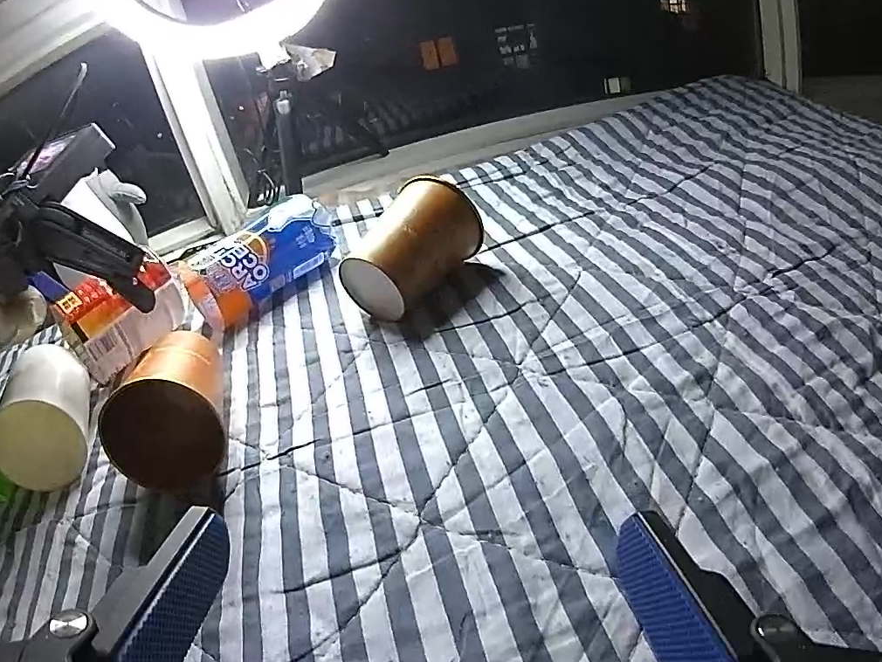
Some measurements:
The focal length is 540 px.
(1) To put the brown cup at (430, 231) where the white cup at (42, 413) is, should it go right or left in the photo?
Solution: left
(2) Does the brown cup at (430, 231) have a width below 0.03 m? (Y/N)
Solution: N
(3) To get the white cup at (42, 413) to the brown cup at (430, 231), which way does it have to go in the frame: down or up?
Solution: up
